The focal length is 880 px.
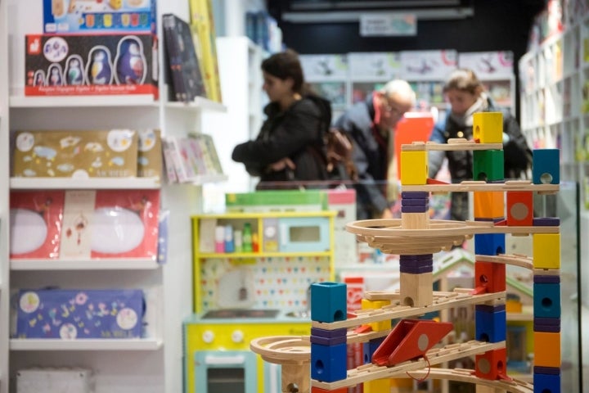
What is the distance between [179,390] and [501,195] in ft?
6.16

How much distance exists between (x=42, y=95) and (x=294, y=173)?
165cm

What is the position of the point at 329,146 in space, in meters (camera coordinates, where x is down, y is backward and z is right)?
(-0.29, -5.20, 0.21)

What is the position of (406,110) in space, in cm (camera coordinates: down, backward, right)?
(-50, -514, 65)

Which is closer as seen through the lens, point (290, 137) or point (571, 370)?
point (571, 370)

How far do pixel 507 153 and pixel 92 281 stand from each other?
7.42ft

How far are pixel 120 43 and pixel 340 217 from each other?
5.01ft

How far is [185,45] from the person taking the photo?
390 cm

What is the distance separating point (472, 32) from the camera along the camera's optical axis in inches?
466

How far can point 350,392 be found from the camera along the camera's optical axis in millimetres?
3824

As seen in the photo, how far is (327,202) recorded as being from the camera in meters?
4.52

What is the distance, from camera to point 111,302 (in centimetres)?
368

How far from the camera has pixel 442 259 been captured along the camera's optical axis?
4.04 meters

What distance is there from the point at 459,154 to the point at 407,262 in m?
2.47

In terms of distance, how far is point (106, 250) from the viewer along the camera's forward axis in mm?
3682

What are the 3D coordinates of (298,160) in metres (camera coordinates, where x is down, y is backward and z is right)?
(-0.20, -4.88, 0.02)

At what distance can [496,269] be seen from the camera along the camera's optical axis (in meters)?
2.96

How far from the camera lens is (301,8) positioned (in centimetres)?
1152

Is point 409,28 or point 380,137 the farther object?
point 409,28

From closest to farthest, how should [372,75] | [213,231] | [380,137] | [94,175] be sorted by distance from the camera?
1. [94,175]
2. [213,231]
3. [380,137]
4. [372,75]

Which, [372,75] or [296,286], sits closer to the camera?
[296,286]

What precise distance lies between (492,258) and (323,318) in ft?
3.04

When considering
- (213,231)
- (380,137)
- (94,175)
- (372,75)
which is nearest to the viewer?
(94,175)
